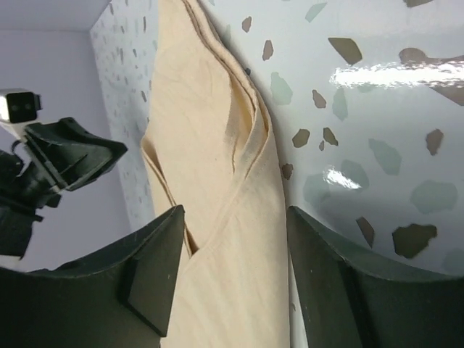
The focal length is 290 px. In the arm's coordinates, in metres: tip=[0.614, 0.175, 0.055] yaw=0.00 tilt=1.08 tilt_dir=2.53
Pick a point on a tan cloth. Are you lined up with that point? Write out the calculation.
Tan cloth: pixel (213, 164)
Where the gripper would land, going straight down: (280, 199)
Offset right in the image ≈ -0.086 m
Offset up in the image ≈ -0.002 m
Image right, in the arm's axes = (cos(yaw), sin(yaw)) = (cos(0.00), sin(0.00)) = (1.000, 0.000)
Image up, in the arm's axes = (-sin(yaw), cos(yaw)) = (0.000, 1.000)
Move = offset right × image right + offset up × image up = -0.086 × (1.000, 0.000) + (-0.002) × (0.000, 1.000) = (-0.086, -0.002) m
Target = tip + move = (0.614, 0.175) + (-0.086, -0.002) = (0.528, 0.173) m
Distance to move = √((-0.086)² + (-0.002)²) = 0.086 m
Lined up (within 0.02 m)? 0.086 ≥ 0.02, so no
